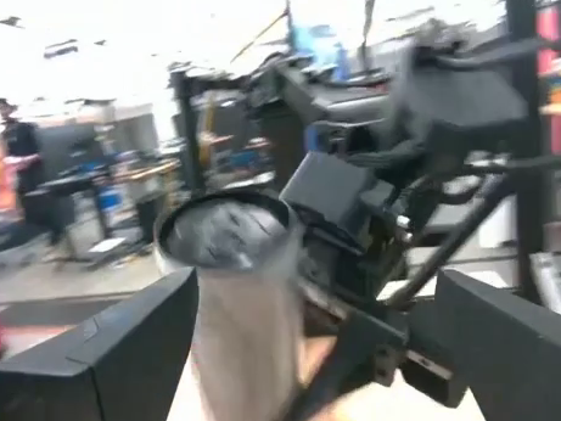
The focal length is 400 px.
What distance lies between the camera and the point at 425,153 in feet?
0.738

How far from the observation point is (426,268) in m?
0.613

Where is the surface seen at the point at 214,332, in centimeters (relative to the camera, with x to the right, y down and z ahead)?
(-2.4, 4.5, 14.4)

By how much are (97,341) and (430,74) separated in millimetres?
224

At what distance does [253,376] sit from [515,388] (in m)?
0.107

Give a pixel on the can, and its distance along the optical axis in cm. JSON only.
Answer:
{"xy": [243, 312], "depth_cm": 14.1}

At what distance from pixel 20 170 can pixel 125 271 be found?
1.532 meters

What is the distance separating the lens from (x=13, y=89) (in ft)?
13.442

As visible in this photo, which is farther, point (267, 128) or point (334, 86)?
point (267, 128)

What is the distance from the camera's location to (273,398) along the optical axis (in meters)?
0.171

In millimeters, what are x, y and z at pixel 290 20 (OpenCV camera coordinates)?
(21, -416, 863)

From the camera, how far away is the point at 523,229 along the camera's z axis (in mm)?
582

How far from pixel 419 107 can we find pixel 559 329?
0.164 meters

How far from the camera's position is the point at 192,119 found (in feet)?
3.687

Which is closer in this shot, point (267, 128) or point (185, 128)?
point (267, 128)

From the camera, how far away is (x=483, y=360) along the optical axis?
3.31 inches

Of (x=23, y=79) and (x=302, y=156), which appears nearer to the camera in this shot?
(x=302, y=156)

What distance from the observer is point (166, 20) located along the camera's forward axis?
3.862 metres
